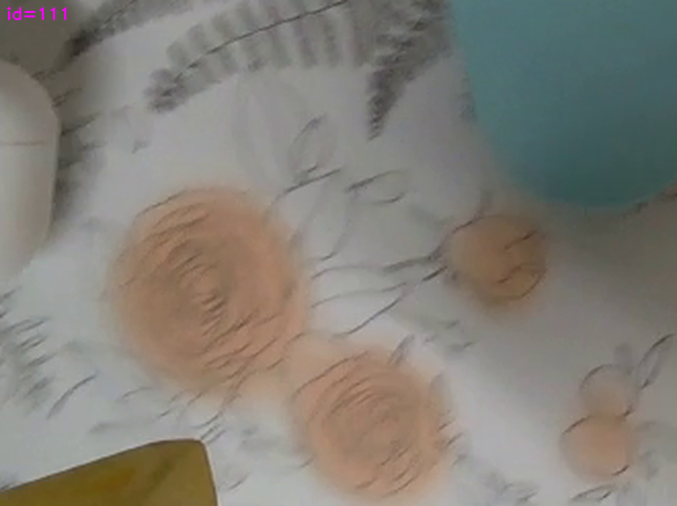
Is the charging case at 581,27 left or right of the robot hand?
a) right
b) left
a
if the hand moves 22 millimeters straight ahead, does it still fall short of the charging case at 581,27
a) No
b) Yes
b
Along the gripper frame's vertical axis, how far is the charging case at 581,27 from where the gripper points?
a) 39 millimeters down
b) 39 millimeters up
b
